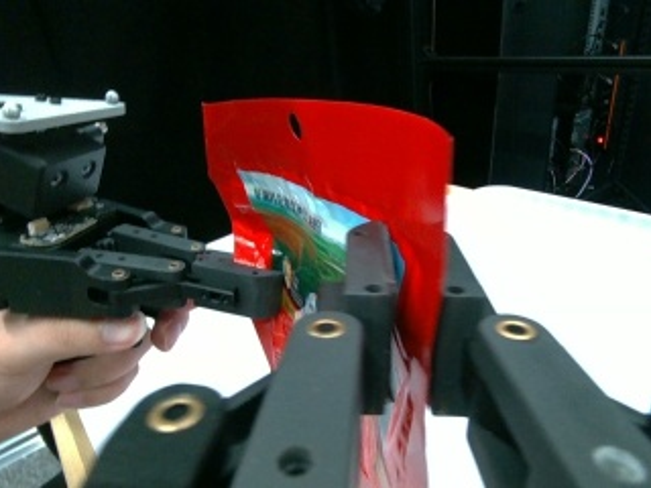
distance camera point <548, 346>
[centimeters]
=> about 6.4 centimeters
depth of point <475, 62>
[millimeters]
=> about 1334 millimeters
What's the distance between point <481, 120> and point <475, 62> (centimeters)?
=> about 25.0 centimeters
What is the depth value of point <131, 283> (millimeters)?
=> about 183 millimeters
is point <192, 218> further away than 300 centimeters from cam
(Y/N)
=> N
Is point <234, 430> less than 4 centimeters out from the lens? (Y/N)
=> N
